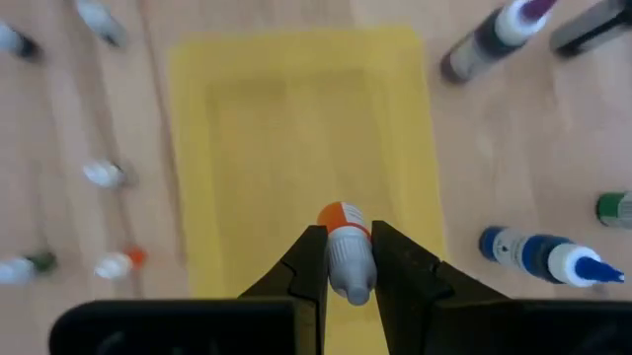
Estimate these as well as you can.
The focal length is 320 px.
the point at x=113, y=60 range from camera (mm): 270
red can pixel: not in view
